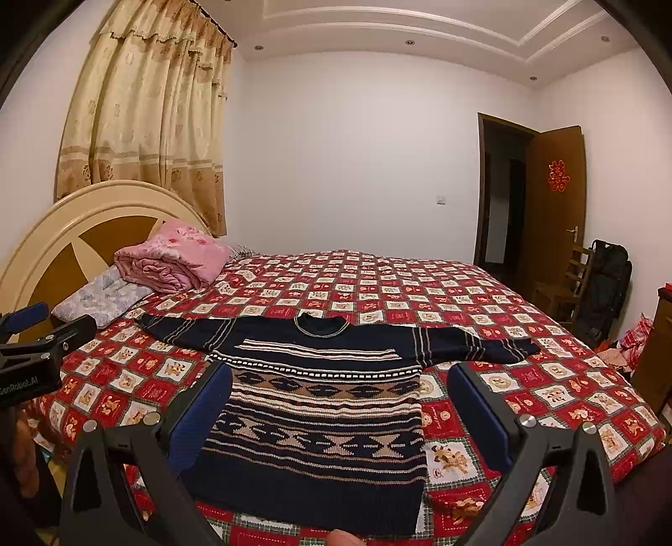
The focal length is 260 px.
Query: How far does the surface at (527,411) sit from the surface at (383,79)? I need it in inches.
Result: roughly 109.7 inches
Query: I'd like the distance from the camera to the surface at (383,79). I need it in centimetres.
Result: 190.0 centimetres.
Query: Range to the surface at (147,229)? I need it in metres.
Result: It's 1.100 metres away.
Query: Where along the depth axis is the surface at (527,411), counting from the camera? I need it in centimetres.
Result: Maybe 35.2 centimetres.
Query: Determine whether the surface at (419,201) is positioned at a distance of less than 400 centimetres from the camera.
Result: Yep
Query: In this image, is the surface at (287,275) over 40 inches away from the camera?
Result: Yep
